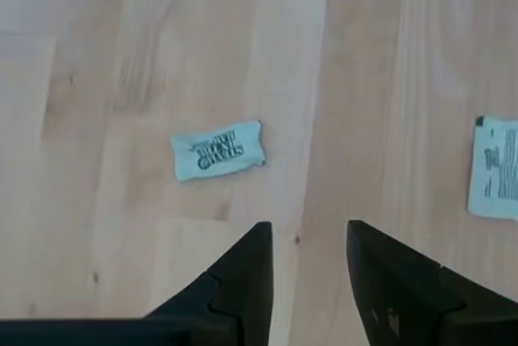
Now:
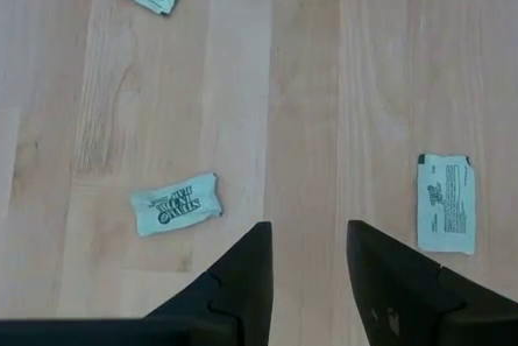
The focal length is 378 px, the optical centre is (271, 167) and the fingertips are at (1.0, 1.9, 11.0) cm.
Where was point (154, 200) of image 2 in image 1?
[195, 143]
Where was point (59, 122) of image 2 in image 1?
[96, 57]
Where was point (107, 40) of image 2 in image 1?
out of view
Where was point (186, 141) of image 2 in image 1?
[231, 85]
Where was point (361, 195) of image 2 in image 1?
[413, 153]
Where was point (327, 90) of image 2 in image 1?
[385, 39]
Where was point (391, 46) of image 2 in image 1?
out of view
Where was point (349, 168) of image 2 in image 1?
[403, 124]
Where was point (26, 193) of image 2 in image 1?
[59, 129]
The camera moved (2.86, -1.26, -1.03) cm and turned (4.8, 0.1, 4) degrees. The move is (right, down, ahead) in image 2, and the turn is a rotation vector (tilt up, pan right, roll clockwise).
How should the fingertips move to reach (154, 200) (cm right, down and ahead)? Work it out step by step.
In image 1: (195, 143)
Lens distortion: small
Corrected for the turn = (195, 143) rotated by (-4.8, -0.1, -4) degrees = (194, 180)
Parallax in x = 194 - 154 = 40 px
Pixels from centre = 194 - 271 = -77 px
Depth = (focal length * move right - pixels from centre * move ahead) / parallax = (378 * 2.86 - (-77) * (-1.03)) / 40 = (1081.08 - 79.31) / 40 = 1001.77 / 40 = 25.0 cm
Right of the camera = (x - centre x) * depth / focal length = (154 - 271) * 25.0 / 378 = -7.7 cm
Down from the camera = (y - centre y) * depth / focal length = (200 - 167) * 25.0 / 378 = 2.2 cm
Offset = (right, down, depth) - fingertips = (-7.7, 2.2, 25.0) - (1.0, 1.9, 11.0) = (-8.7, 0.3, 14.0) cm
Would the fingertips close on that exact spot? no
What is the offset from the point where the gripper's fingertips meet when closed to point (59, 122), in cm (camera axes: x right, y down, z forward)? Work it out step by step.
In image 1: (96, 57)
Lens distortion: small
Corrected for the turn = (96, 57) rotated by (-4.8, -0.1, -4) degrees = (93, 103)
Parallax in x = 93 - 59 = 34 px
Pixels from centre = 93 - 271 = -178 px
Depth = (focal length * move right - pixels from centre * move ahead) / parallax = (378 * 2.86 - (-178) * (-1.03)) / 34 = (1081.08 - 183.34) / 34 = 897.74 / 34 = 26.4 cm
Right of the camera = (x - centre x) * depth / focal length = (59 - 271) * 26.4 / 378 = -14.8 cm
Down from the camera = (y - centre y) * depth / focal length = (122 - 167) * 26.4 / 378 = -3.1 cm
Offset = (right, down, depth) - fingertips = (-14.8, -3.1, 26.4) - (1.0, 1.9, 11.0) = (-15.8, -5.0, 15.4) cm
Would the fingertips close on that exact spot? no
